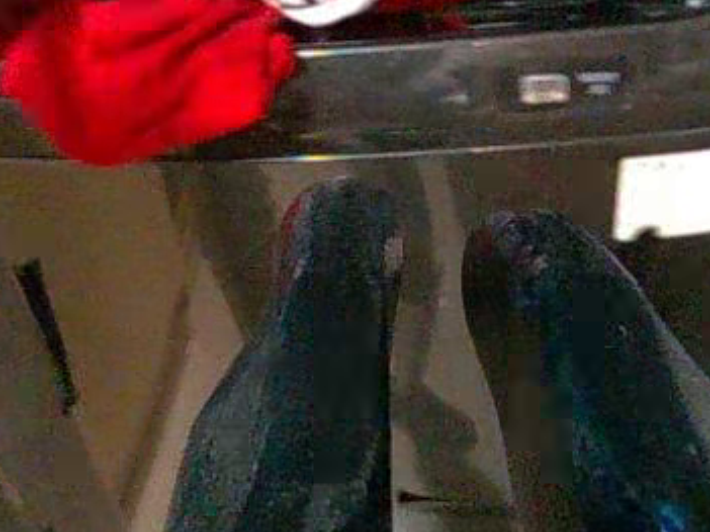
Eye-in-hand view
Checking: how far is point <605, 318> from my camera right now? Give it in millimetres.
72
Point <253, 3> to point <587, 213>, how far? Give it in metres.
0.18
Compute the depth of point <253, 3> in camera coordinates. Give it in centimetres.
36
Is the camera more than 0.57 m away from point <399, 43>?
nope
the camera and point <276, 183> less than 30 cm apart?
nope
